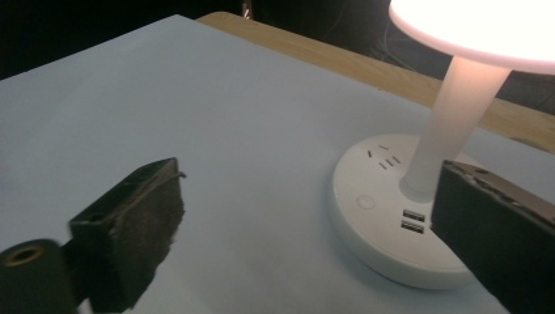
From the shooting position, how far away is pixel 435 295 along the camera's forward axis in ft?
0.575

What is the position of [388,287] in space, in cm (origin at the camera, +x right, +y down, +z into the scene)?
(7.1, 8.3, 18.0)

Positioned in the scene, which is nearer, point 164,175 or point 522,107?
point 164,175

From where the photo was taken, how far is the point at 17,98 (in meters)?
0.337

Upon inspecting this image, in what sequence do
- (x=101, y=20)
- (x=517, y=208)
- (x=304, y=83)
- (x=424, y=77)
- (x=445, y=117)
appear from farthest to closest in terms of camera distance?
(x=101, y=20), (x=424, y=77), (x=304, y=83), (x=445, y=117), (x=517, y=208)

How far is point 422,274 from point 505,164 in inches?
6.10

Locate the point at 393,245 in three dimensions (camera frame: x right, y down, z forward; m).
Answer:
(0.069, 0.053, 0.169)

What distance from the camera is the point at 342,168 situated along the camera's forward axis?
8.30 inches

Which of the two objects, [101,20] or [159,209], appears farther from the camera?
[101,20]

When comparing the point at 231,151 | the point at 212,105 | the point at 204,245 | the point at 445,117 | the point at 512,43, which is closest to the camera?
the point at 512,43

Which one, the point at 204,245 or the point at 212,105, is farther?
the point at 212,105

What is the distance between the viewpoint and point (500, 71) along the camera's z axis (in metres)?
0.120

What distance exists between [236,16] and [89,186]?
42.3 cm

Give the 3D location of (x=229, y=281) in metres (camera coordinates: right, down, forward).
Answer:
(-0.031, 0.082, 0.186)

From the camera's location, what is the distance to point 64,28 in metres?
0.460

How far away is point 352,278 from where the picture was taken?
0.605 feet

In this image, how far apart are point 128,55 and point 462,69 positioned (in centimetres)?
41.9

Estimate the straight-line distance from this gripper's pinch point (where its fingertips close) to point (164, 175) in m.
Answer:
0.052

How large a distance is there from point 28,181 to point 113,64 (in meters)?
0.202

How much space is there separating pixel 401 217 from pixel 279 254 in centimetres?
8.4

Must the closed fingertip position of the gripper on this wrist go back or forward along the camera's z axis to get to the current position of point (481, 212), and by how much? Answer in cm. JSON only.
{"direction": "back", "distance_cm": 4.0}

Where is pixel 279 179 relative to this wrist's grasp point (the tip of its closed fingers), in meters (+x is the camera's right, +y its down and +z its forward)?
(-0.007, 0.013, 0.130)

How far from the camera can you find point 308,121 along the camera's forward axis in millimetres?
294

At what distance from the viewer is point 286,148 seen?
268 millimetres

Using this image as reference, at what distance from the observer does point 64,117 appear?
0.311 meters

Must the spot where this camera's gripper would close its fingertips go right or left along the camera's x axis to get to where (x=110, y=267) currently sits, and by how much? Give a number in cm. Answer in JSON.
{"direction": "left", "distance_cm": 4.3}

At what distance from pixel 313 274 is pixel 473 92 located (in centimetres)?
13.8
